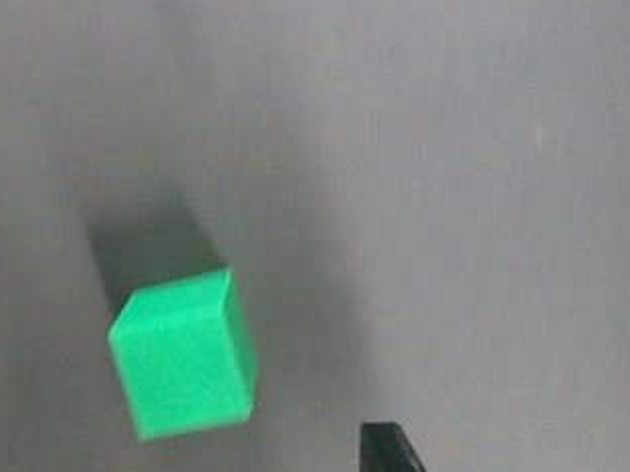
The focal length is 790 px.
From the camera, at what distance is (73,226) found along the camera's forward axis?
250mm

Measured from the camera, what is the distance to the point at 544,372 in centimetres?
26.5

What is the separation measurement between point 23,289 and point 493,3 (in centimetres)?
17.5

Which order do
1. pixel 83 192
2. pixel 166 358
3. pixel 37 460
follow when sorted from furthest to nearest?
pixel 37 460, pixel 83 192, pixel 166 358

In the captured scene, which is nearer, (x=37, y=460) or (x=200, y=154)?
(x=200, y=154)

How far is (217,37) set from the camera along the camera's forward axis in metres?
0.237

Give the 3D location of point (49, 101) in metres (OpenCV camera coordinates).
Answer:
(-0.085, -0.043, 0.240)

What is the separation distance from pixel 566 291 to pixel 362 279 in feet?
0.205

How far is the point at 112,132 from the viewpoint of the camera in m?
0.243

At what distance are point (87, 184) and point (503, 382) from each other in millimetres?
148

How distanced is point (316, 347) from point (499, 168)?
8.1cm

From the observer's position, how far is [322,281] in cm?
25.7

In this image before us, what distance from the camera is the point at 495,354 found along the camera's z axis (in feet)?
0.865

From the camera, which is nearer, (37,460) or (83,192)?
(83,192)

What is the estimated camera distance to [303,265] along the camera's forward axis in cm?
25.5

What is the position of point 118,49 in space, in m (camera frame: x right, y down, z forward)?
(-0.061, -0.059, 0.236)

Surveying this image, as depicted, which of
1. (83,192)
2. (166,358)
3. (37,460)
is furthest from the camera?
(37,460)

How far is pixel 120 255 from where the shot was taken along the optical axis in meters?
0.253

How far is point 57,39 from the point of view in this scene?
9.25 inches

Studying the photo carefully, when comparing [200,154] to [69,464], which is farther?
[69,464]

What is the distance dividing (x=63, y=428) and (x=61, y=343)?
0.031 meters

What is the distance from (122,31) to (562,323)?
16.6 cm

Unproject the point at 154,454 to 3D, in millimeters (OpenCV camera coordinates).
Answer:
(-56, 76, 270)
